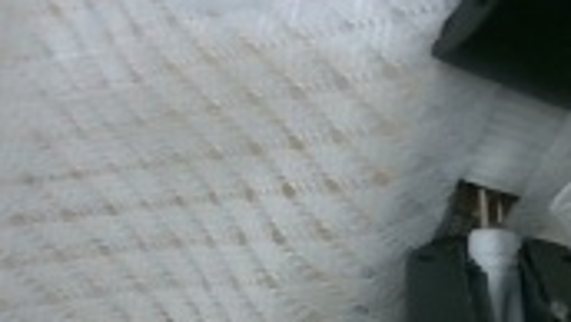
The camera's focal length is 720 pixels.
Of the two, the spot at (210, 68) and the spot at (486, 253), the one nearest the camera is the spot at (486, 253).
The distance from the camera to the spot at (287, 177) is 12 cm.
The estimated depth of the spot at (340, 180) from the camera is 12 cm.
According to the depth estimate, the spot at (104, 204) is 13 cm from the camera.
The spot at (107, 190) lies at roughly 13 cm from the camera.
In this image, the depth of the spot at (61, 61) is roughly 13 cm.
